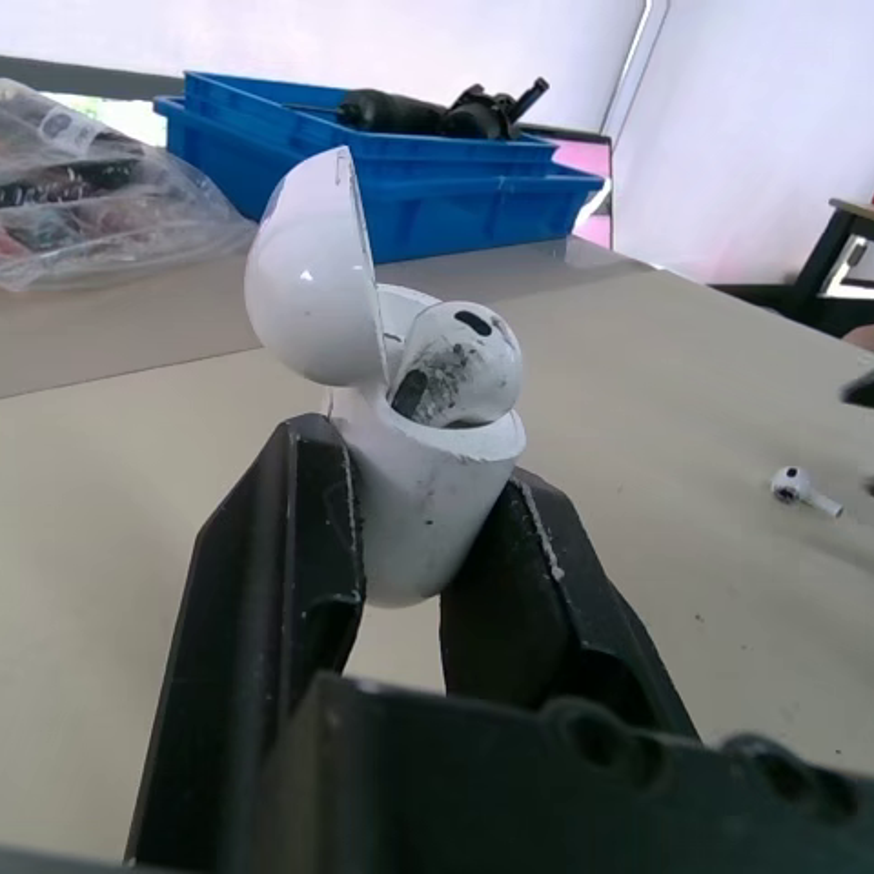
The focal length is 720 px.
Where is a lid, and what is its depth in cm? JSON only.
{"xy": [310, 286], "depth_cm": 6.4}
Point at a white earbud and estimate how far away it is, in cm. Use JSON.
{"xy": [792, 487], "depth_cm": 32.4}
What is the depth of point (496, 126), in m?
0.623
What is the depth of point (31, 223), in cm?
34.7
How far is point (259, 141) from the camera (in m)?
0.494
